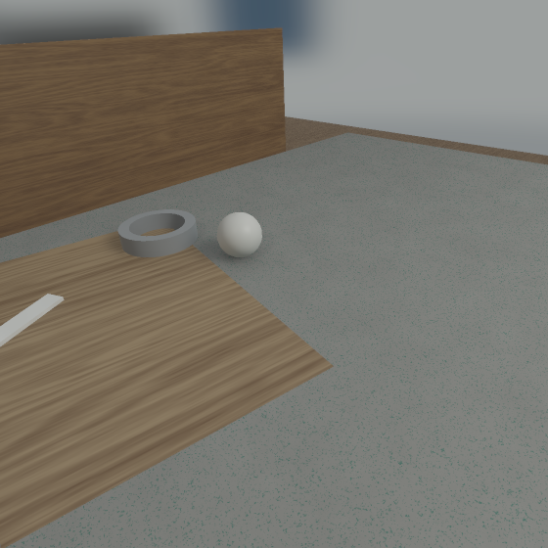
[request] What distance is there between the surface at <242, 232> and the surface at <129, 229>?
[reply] 17.8 centimetres
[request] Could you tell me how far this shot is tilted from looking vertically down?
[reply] 59 degrees
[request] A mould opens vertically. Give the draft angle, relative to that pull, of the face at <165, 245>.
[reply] 0 degrees
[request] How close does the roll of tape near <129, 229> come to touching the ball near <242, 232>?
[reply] 5.0 centimetres
